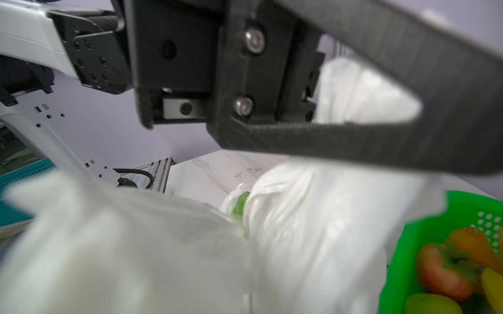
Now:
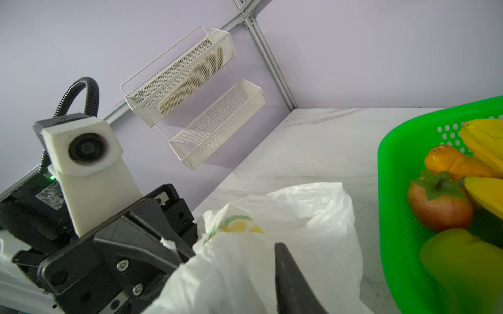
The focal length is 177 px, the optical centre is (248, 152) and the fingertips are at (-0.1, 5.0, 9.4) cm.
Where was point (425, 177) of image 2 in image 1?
[448, 247]
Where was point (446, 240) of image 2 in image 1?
[438, 303]
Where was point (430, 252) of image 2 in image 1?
[418, 304]
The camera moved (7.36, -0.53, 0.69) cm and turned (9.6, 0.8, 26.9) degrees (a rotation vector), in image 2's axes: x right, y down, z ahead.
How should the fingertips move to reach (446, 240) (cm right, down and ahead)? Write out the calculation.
Match in image 1: (438, 303)
Lens distortion: small, but non-square pixels can throw off triangulation
Depth by eye ≈ 17.7 cm
Right of the camera ≈ 19.9 cm
Down from the camera ≈ 8.3 cm
Offset = (right, down, depth) - fingertips = (19.9, 8.3, 17.7) - (-0.1, 5.0, 9.4) = (20.0, 3.3, 8.3) cm
Between the fingers? no
